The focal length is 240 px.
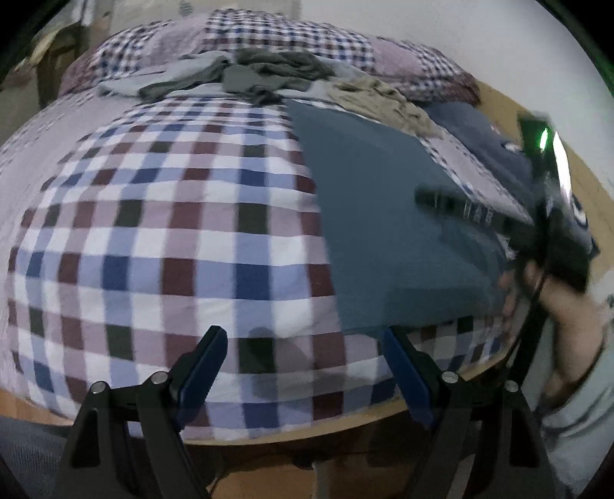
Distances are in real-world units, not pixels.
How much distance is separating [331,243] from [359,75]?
64.2 cm

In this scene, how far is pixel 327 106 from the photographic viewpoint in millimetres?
395

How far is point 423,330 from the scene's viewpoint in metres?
0.177

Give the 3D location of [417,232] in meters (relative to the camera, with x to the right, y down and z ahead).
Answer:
(0.106, -0.031, 0.198)

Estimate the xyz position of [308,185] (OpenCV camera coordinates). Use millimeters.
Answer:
(5, -70, 197)

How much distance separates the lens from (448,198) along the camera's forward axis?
0.476 ft

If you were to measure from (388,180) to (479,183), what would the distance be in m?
0.465

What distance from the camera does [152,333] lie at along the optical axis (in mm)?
125

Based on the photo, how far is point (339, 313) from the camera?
5.64 inches

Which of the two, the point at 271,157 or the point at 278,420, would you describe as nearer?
the point at 278,420

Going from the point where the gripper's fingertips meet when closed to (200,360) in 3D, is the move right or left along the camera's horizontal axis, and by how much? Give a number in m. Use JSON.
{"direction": "left", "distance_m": 0.042}

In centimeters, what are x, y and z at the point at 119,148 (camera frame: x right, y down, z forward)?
(-19.4, -12.5, 17.1)

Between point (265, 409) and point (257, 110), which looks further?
point (257, 110)

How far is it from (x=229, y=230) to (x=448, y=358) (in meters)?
0.225

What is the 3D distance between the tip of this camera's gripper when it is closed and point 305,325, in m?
0.019

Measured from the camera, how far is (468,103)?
767 mm

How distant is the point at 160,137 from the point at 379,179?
0.787ft

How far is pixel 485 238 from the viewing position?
239 mm

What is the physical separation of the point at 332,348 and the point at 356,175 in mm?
160

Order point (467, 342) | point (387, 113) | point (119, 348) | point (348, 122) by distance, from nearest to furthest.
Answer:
point (119, 348) → point (467, 342) → point (348, 122) → point (387, 113)

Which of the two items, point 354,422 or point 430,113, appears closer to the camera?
point 354,422

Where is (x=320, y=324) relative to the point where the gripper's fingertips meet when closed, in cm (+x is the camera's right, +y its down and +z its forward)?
(1.2, 0.3, 2.2)

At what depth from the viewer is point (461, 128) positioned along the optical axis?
2.312 feet

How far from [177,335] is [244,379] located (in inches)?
2.01

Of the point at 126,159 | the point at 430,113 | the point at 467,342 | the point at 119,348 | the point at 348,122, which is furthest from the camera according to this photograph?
the point at 430,113

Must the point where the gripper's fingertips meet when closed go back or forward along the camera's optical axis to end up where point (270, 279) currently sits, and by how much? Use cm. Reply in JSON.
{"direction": "forward", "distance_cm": 2.2}

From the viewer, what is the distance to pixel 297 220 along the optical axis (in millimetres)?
177
